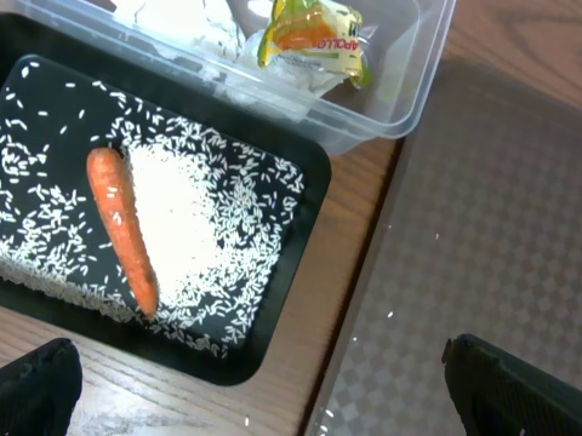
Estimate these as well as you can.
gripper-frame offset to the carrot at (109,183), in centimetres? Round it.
In the end effector's own frame, reaching the carrot at (109,183) takes a move of 11 centimetres left, 3 centimetres down and 19 centimetres forward.

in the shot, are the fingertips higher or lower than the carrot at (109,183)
In the shot, the fingertips appear lower than the carrot at (109,183).

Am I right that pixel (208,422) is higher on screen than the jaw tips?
No.

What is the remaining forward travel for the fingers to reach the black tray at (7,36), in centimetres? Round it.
The axial distance from the jaws to the black tray at (7,36) is 25 centimetres.

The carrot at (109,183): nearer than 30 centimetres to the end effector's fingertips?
yes

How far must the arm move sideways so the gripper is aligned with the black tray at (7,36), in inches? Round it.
The off-center distance of the black tray at (7,36) from the gripper centerline is 7 inches left.

